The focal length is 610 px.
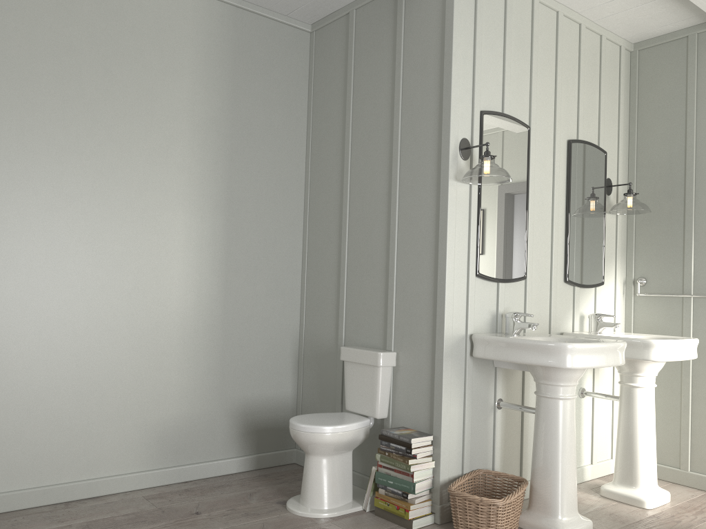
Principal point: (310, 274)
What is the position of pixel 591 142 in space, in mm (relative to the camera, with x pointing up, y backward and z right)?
(805, -3719, 1719)

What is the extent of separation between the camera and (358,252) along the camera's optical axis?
3.44 metres

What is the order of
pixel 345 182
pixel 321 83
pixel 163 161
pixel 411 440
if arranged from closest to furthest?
pixel 411 440, pixel 163 161, pixel 345 182, pixel 321 83

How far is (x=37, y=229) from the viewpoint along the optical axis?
2921mm

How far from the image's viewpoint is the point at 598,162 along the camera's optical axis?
3735mm

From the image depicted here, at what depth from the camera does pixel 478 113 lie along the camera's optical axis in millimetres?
3048

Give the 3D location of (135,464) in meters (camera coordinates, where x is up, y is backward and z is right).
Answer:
(-1.00, -3.21, -0.92)

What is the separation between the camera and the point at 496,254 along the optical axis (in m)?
3.12

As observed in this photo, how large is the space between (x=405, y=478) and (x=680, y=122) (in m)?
2.80

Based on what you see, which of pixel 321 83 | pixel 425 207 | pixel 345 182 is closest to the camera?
pixel 425 207

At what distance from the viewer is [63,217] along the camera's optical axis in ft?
9.82

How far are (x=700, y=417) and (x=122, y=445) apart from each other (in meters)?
3.31

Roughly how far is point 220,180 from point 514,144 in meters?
1.63

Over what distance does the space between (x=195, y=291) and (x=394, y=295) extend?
1.11 m

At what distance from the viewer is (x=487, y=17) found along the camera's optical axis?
3112 millimetres

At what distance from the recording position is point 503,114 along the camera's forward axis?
316 cm

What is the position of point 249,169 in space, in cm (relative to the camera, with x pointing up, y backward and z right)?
(62, -363, -36)

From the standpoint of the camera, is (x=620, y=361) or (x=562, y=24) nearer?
(x=620, y=361)

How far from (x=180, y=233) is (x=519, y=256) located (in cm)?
184

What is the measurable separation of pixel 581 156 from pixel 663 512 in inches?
78.9

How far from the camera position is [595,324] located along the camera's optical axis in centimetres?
357

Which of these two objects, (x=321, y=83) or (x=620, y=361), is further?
(x=321, y=83)

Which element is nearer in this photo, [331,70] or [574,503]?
[574,503]
